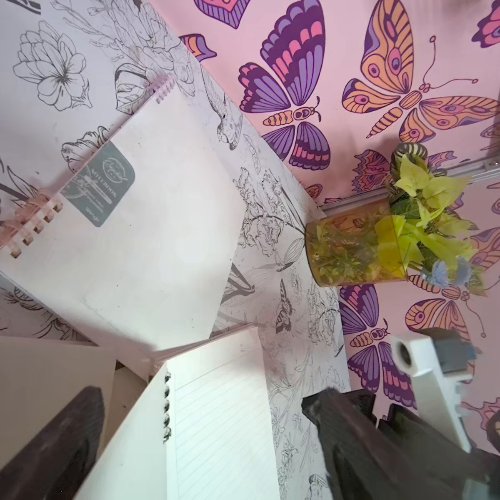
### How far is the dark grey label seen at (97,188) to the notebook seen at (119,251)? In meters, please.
0.046 m

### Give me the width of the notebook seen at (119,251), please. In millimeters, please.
176 mm

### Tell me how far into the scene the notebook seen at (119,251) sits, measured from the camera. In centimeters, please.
21.1 cm

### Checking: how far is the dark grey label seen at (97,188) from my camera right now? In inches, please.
8.2 in

